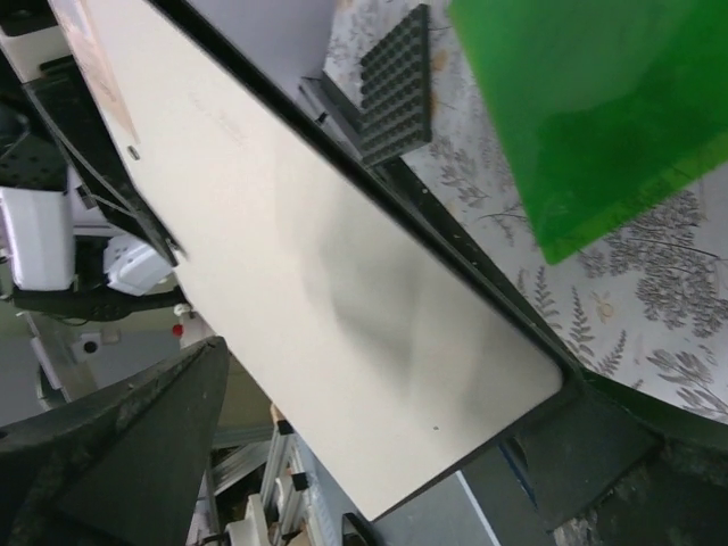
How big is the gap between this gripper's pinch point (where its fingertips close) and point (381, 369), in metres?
0.02

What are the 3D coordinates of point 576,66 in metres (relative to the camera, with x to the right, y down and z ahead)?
(0.131, -0.128, 0.302)

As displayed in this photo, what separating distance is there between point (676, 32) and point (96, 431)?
0.30 meters

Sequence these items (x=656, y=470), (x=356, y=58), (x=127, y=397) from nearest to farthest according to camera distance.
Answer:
(x=656, y=470)
(x=127, y=397)
(x=356, y=58)

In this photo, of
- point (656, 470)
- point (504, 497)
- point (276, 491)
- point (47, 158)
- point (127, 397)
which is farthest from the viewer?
point (276, 491)

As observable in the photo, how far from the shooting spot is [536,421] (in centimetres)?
11.3

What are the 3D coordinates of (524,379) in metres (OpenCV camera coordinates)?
(0.036, 0.024, 0.109)

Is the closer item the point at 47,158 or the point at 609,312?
the point at 609,312

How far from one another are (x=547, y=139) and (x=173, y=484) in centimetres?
30.5

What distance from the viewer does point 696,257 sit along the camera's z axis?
0.782 ft

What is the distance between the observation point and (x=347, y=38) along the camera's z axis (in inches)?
24.68

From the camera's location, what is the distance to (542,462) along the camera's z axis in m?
0.11

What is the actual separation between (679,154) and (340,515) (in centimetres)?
60.0

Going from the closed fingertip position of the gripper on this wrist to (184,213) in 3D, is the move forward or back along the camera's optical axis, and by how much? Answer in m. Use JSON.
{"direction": "forward", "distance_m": 0.096}

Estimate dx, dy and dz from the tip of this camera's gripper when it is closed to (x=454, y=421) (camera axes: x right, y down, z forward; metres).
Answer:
(0.026, 0.023, -0.006)

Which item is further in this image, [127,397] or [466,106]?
[466,106]

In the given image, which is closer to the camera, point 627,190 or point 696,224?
point 696,224

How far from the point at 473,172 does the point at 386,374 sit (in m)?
0.27

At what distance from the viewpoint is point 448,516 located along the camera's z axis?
16.96 inches

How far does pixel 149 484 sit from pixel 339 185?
0.08m

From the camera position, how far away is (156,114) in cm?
19.3

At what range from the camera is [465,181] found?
0.41 metres

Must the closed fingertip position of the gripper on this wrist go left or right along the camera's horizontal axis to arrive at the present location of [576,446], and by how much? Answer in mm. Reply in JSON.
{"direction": "right", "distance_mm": 40}

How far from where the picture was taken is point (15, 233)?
46.9cm

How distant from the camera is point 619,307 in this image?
0.28m

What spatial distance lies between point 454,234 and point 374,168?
0.554 ft

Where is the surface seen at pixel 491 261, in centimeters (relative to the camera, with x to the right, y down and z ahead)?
(9.8, -0.9, 37.5)
